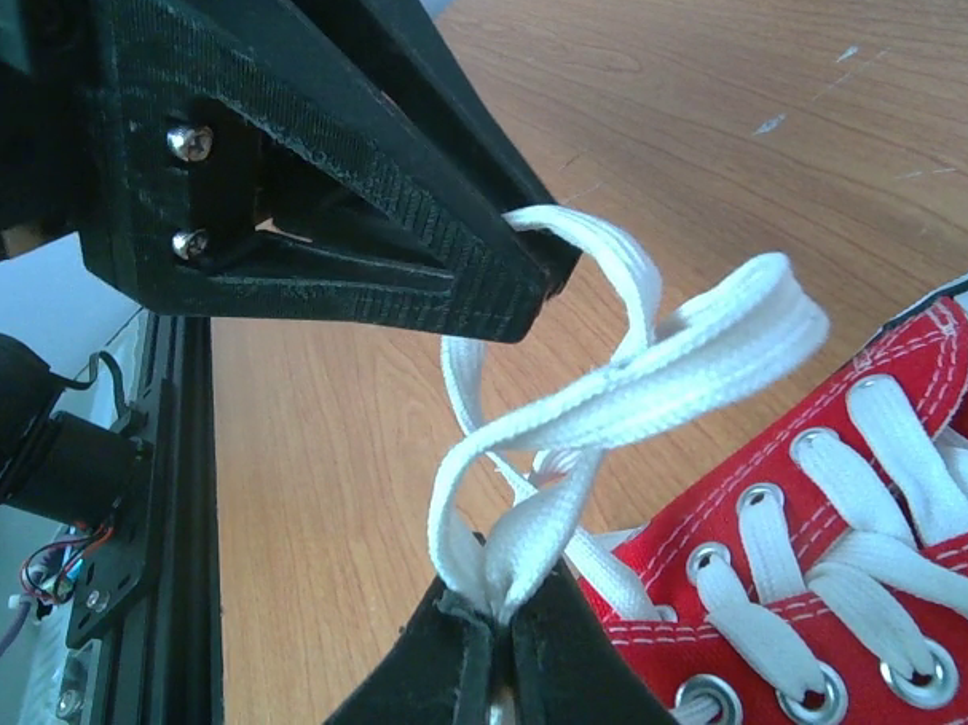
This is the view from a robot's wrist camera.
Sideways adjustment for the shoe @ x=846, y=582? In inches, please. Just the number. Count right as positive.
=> 2
